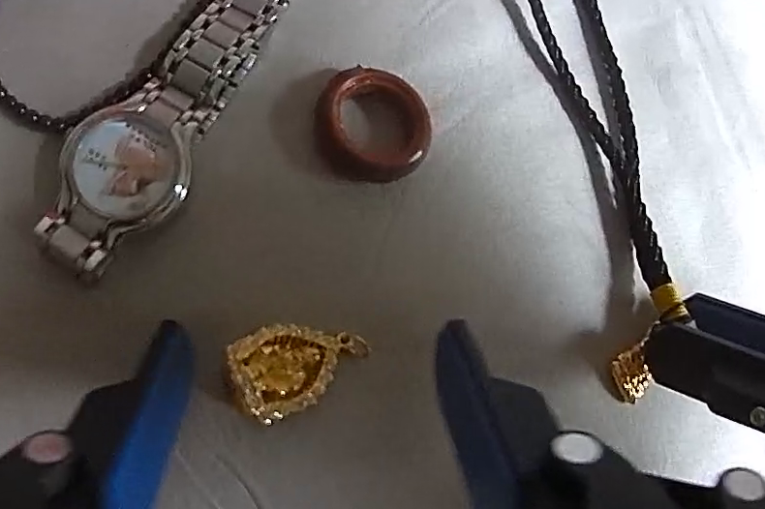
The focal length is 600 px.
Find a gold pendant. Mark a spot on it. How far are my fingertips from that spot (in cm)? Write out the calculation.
Where the fingertips would meet: pixel (315, 348), depth ≈ 13.1 cm
Gold pendant: pixel (283, 367), depth ≈ 12.4 cm
Ahead = object depth − fingertip depth = 12.4 − 13.1 = -0.7 cm
Right of the fingertips ≈ -0.7 cm
Down from the fingertips ≈ 0.2 cm
Distance = √(ahead² + right² + down²) = √((-0.7)² + (-0.7)² + 0.2²) = 1.0 cm
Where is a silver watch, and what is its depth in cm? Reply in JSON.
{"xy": [127, 157], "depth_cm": 12.9}
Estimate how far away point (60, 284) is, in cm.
12.1
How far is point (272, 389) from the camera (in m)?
0.121
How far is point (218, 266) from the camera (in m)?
0.131
